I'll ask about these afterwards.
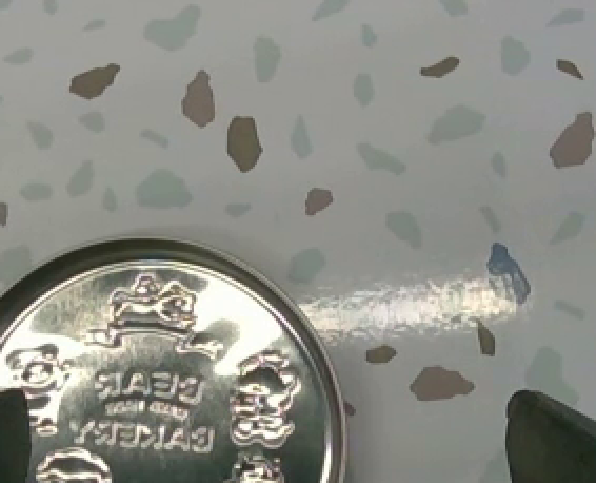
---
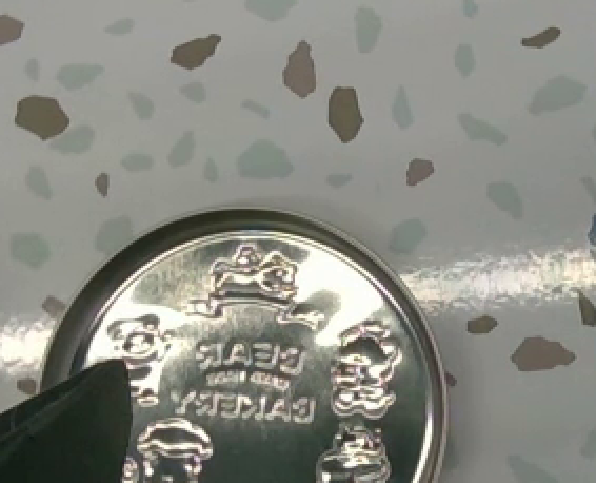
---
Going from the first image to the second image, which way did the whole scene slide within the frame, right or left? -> right
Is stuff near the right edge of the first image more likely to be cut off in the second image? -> yes
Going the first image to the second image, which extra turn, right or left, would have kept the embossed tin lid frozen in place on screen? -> right
